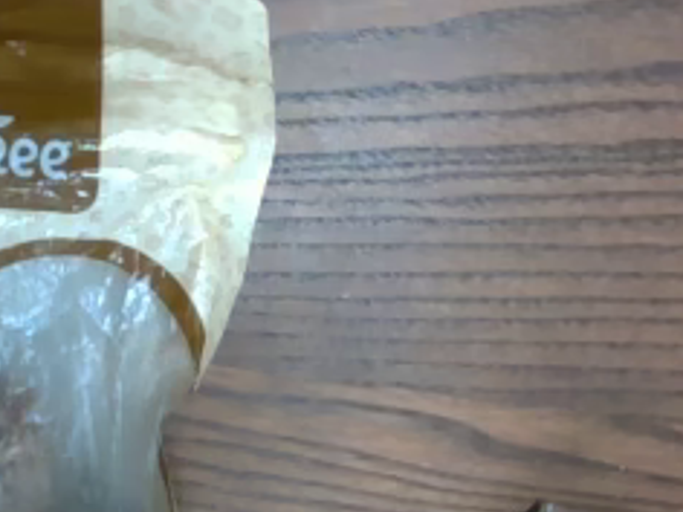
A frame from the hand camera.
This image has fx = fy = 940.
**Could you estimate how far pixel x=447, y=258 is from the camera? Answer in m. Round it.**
0.28 m

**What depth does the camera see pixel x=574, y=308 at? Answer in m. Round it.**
0.29 m

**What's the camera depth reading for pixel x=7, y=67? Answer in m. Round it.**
0.23 m

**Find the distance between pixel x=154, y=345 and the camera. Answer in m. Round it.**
0.23 m

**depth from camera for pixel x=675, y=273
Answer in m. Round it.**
0.30 m

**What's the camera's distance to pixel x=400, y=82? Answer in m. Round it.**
0.27 m

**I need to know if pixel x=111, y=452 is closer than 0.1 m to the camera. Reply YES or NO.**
NO

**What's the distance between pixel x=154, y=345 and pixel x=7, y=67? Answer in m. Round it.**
0.08 m

